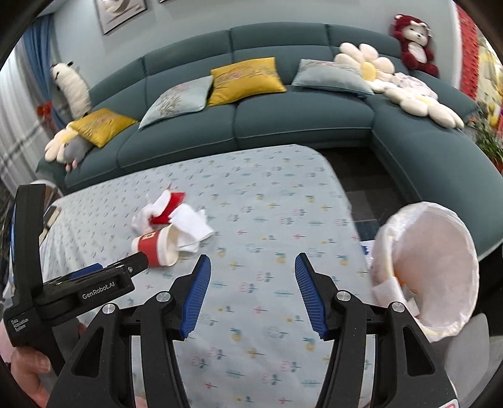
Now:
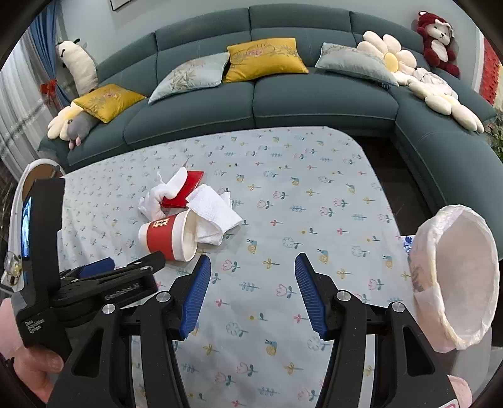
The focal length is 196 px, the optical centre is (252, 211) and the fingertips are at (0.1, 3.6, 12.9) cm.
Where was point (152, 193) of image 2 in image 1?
[142, 212]
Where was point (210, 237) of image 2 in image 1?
[188, 246]
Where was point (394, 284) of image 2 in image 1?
[350, 280]
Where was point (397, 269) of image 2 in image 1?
[352, 266]
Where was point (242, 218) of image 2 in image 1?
[214, 230]
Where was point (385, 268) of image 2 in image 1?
[340, 266]
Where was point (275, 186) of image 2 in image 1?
[243, 201]
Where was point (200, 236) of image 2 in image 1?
[180, 245]
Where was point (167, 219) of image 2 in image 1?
[154, 232]
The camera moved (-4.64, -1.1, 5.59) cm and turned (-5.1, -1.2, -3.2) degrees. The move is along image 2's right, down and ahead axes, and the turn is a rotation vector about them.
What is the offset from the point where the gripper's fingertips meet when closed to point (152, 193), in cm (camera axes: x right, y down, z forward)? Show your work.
Same point in image 1: (142, 212)
Lens distortion: too large to triangulate
Estimated depth: about 28.9 cm
Right of the camera: about -16.4 cm
Down from the camera: about -2.9 cm
Offset = (right, down, depth) - fingertips = (-16.4, -2.9, 28.9) - (0.1, 3.6, 12.9) = (-16.5, -6.5, 16.0) cm
If I closed now, would that point be between the fingertips? no
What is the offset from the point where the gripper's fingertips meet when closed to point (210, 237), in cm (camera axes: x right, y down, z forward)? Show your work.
Same point in image 1: (188, 246)
Lens distortion: too large to triangulate
Estimated depth: about 26.5 cm
Right of the camera: about -5.9 cm
Down from the camera: about 3.6 cm
Offset = (right, down, depth) - fingertips = (-5.9, 3.6, 26.5) - (0.1, 3.6, 12.9) = (-6.0, 0.0, 13.6) cm
If I closed now, would that point be between the fingertips? no
